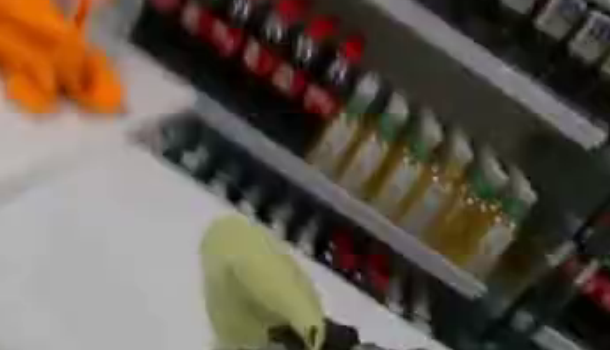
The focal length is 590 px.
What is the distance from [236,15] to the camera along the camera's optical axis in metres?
1.090

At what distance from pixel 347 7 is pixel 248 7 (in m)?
0.339

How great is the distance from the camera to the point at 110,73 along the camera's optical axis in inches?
26.42

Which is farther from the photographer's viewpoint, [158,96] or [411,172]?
[411,172]

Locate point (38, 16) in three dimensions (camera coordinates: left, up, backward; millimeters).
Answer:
(286, 169, -613)

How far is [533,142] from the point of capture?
1384mm

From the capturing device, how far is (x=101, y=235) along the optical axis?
448mm

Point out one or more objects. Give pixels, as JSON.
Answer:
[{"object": "yellow-green fabric", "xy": [253, 289]}]

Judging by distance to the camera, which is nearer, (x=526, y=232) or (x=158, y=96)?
(x=158, y=96)

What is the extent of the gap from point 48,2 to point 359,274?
2.571 ft

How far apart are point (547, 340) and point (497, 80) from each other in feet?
1.691

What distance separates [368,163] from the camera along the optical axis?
3.701 feet

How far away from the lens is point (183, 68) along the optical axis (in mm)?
1125

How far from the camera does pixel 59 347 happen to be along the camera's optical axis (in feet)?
1.092

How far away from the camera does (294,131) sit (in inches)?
45.21

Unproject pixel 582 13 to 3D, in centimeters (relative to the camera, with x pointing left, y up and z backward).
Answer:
(-49.6, 28.9, -107.3)

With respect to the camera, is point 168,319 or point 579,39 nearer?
point 168,319

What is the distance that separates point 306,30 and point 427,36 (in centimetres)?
22.1
